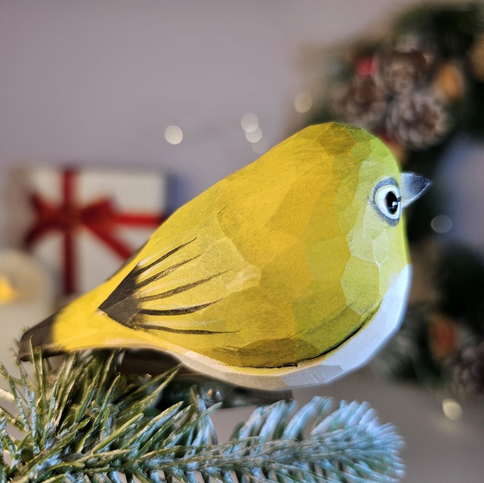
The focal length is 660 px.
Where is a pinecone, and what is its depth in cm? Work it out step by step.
Position in the image: (418, 120)
Endpoints: (386, 120), (449, 119)
Size in the image = √((449 − 386)² + (120 − 119)²) = 63 px
Real size ≈ 5.0 cm
Depth = focal length × real size ÷ size in the image = 660 × 5.0 ÷ 63 = 52.4 cm
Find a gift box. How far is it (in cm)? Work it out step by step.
Position in the image: (87, 220)
Endpoints: (14, 230), (165, 205)
Size in the image = √((165 − 14)² + (230 − 205)²) = 153 px
Real size ≈ 14.1 cm
Depth = focal length × real size ÷ size in the image = 660 × 14.1 ÷ 153 = 60.8 cm
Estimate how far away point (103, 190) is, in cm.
60.3
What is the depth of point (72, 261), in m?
0.62
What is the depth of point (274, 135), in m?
0.61
